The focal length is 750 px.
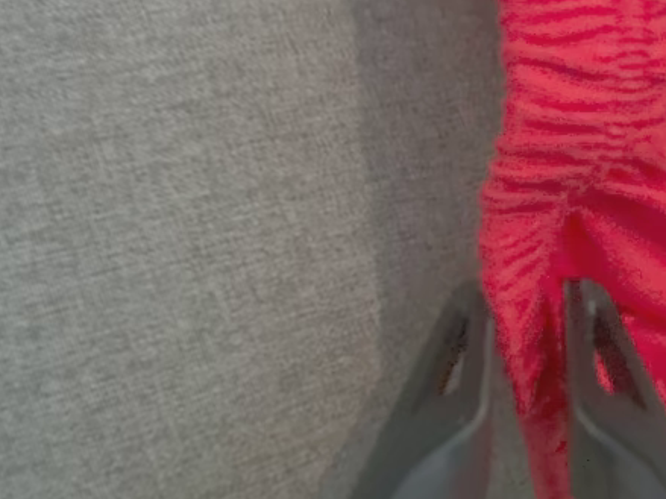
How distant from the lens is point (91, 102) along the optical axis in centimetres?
14.4

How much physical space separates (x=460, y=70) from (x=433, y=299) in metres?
0.052

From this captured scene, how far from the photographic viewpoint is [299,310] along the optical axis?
0.141 metres

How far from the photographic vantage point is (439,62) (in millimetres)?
161

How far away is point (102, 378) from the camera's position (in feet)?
0.434

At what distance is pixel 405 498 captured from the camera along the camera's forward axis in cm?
6.9

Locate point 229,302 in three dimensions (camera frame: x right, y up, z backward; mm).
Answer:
(-18, -9, -139)

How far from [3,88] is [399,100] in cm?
7.0

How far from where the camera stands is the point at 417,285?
0.146 metres

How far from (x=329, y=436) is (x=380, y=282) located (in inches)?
1.18

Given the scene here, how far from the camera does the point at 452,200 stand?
0.152m

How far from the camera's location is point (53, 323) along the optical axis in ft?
0.437

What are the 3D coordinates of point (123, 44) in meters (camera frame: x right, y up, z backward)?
(-0.037, 0.038, -0.149)

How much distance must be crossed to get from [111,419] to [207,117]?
5.6 centimetres

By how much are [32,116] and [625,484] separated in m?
0.117

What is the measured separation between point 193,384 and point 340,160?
5.0 cm

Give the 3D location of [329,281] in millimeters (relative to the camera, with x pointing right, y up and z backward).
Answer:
(0, -6, -143)

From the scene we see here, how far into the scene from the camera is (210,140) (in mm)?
146
